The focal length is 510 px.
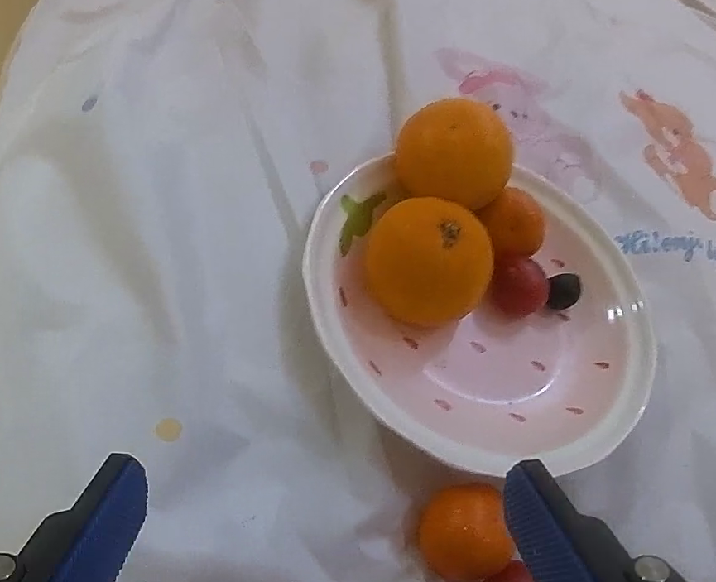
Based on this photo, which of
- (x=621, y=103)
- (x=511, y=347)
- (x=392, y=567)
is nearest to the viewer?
(x=392, y=567)

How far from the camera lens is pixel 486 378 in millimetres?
250

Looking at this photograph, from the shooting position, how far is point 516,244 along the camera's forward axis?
10.68 inches

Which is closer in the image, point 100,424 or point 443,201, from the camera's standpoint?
point 100,424

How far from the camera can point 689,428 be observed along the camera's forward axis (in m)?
0.25

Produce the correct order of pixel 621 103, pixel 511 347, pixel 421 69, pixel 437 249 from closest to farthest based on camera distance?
pixel 437 249
pixel 511 347
pixel 421 69
pixel 621 103

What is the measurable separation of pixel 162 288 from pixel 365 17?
277 mm

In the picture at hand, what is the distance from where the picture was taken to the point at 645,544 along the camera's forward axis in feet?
0.69

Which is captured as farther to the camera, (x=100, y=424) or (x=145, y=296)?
(x=145, y=296)

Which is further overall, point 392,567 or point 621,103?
point 621,103

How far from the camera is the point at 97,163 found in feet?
0.75

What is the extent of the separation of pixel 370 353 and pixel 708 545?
22.1cm

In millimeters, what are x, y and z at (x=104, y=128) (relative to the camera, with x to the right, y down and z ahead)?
(-130, -87, 234)

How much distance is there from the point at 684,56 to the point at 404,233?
20.61 inches

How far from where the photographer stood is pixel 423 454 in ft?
0.71

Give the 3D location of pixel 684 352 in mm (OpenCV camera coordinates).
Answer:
(209, 35, 275)

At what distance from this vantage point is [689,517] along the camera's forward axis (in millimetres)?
219

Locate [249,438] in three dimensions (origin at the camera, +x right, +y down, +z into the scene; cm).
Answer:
(-4.5, 6.1, 20.3)

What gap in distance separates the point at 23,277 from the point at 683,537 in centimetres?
36.4

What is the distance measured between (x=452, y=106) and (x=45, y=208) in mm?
216

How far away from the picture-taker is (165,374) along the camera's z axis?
19.7 cm

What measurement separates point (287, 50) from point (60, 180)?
0.18 metres

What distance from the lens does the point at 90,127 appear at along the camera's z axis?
235 millimetres
